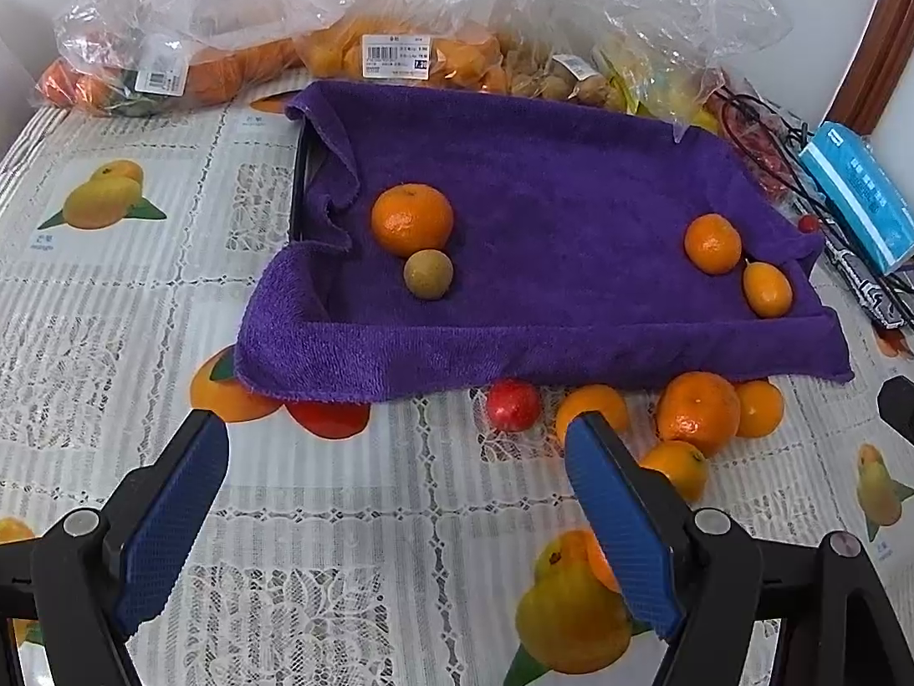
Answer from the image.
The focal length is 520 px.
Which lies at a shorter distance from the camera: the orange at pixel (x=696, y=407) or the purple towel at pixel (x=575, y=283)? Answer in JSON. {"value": "orange"}
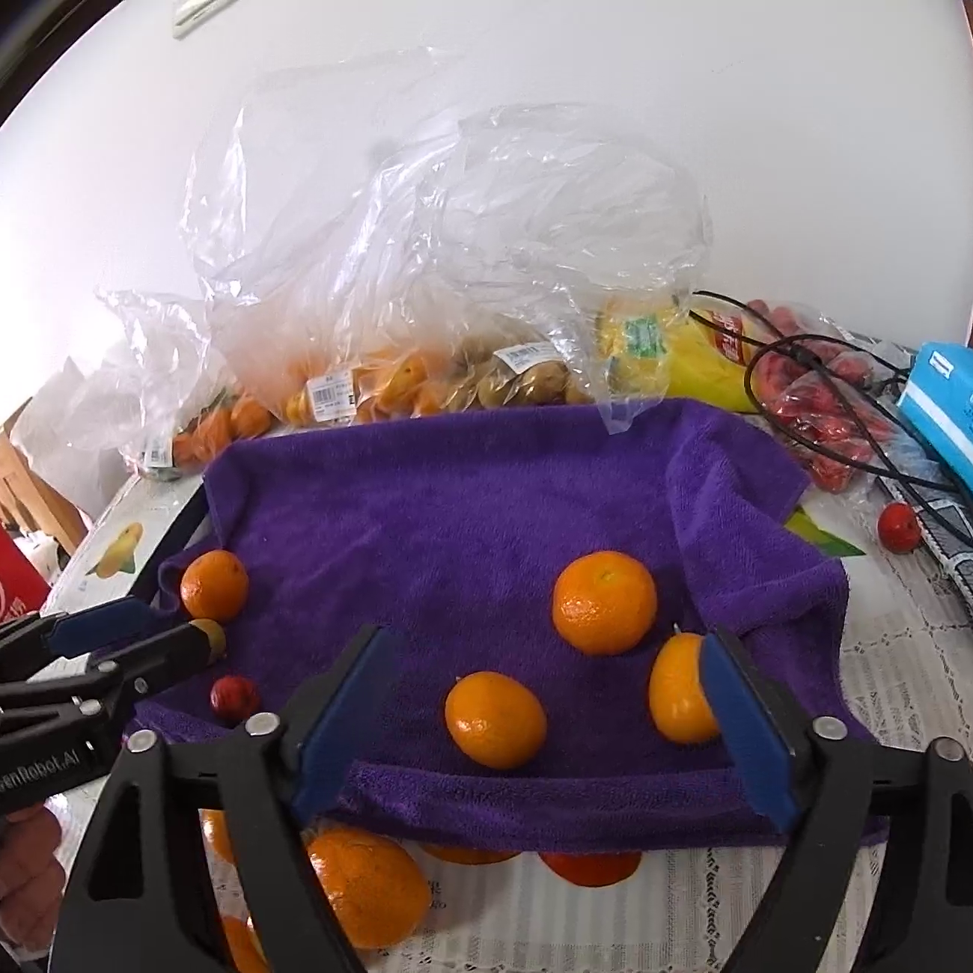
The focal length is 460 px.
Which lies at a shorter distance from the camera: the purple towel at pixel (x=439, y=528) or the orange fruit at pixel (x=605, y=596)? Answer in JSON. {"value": "orange fruit"}
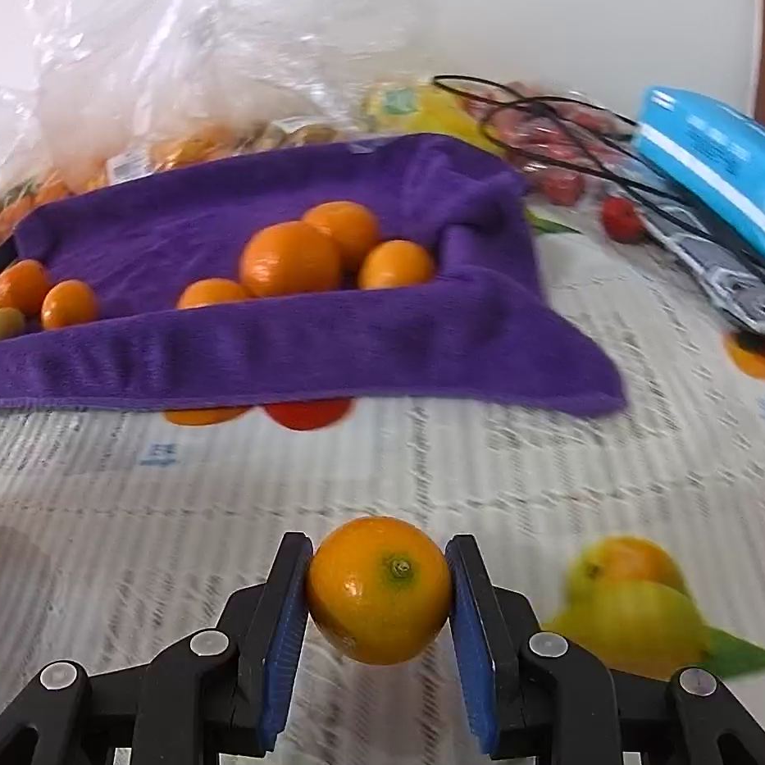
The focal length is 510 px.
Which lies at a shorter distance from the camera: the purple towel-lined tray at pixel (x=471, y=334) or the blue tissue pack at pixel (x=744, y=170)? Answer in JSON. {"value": "purple towel-lined tray"}
